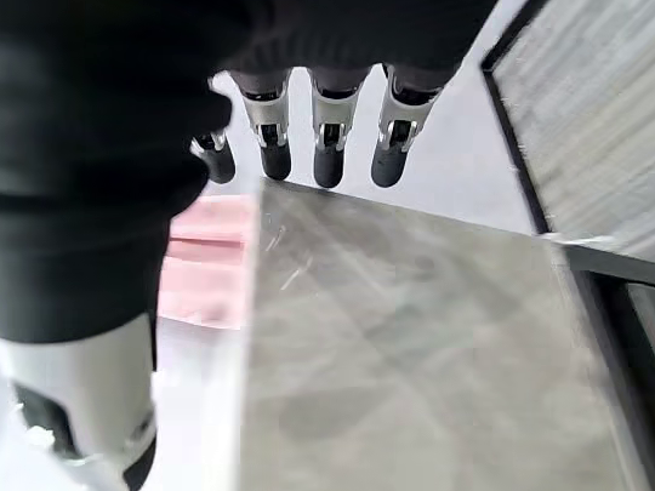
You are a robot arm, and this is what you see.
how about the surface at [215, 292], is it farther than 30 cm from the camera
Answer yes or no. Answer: yes
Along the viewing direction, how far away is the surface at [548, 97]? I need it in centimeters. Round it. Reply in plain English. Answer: The camera is 109 cm from the surface at [548, 97].
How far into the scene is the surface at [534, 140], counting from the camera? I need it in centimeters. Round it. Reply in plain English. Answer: Roughly 111 cm.
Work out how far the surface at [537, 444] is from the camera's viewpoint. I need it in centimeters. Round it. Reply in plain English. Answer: It's about 19 cm away.
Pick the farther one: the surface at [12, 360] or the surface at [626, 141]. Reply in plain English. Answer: Probably the surface at [626, 141].
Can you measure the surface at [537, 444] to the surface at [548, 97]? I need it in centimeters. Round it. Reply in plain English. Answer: Roughly 113 cm in a straight line.
